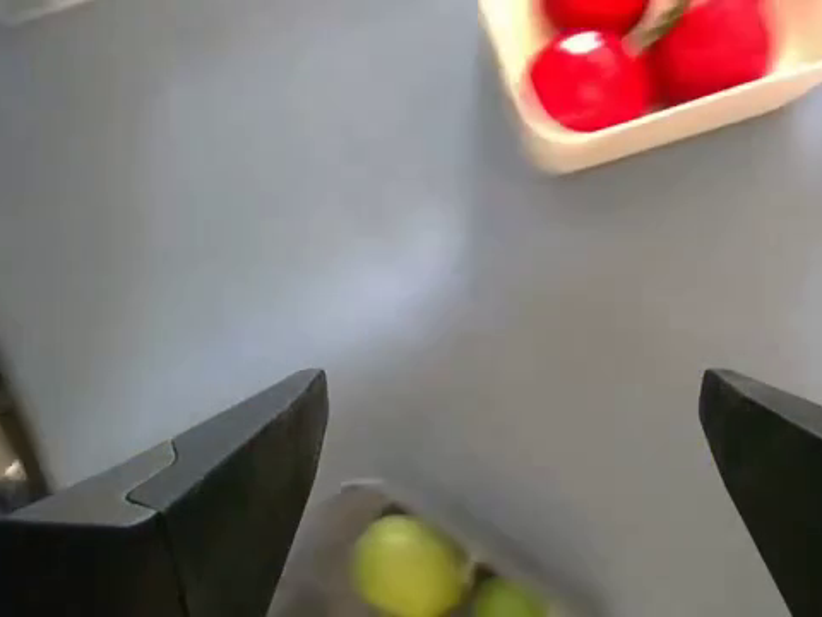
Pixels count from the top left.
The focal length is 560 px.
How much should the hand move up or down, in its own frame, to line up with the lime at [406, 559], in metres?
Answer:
down: 0.159 m
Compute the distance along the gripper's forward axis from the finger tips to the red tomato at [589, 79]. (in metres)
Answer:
0.205 m
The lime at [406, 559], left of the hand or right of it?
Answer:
left
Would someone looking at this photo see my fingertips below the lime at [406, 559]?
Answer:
no
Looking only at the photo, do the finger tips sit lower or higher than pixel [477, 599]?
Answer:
higher
